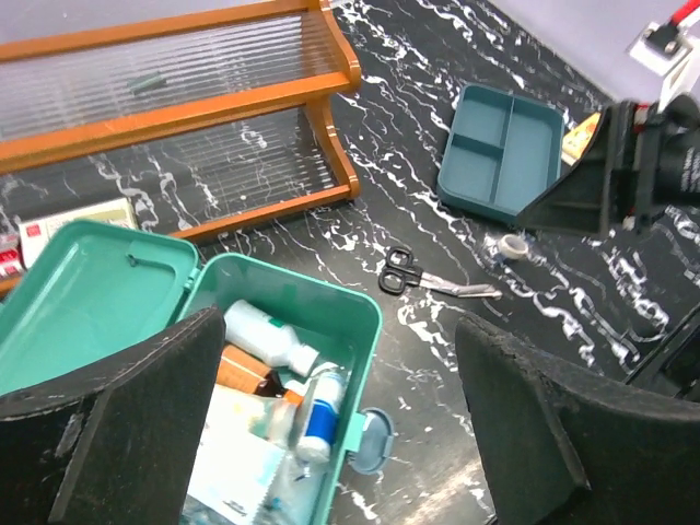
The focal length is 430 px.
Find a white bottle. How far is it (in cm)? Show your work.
Pixel: (254, 330)
Edges: (258, 357), (279, 320)
Size in the image = √((279 − 258)² + (357 − 320)²) = 43 px
Real size ≈ 4.1 cm
Distance = focal length × real size ÷ size in the image = 430 × 4.1 ÷ 43 = 41.0 cm
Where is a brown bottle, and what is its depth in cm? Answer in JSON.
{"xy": [242, 372], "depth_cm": 40.0}
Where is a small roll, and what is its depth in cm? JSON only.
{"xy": [514, 248], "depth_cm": 52.2}
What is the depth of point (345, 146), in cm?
59.2
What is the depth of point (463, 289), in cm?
50.9
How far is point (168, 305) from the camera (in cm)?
35.5
